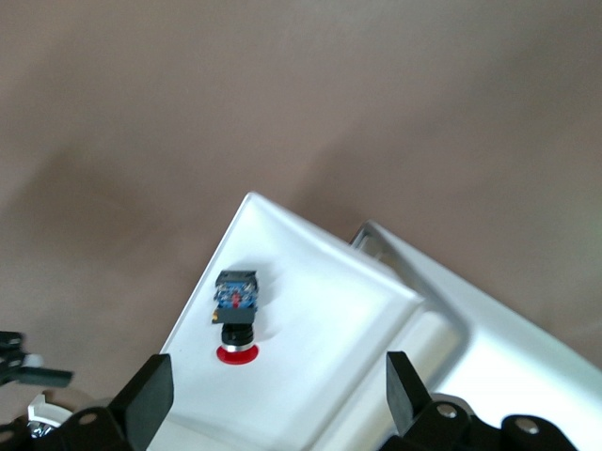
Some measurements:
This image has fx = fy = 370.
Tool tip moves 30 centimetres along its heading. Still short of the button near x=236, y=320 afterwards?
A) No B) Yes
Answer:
A
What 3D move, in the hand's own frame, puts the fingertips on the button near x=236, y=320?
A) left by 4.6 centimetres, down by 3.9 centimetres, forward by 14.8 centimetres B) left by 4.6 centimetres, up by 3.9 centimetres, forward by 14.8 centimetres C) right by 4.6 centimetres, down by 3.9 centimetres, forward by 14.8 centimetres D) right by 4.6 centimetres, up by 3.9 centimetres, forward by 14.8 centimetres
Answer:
A
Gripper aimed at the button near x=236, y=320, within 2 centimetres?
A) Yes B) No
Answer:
B
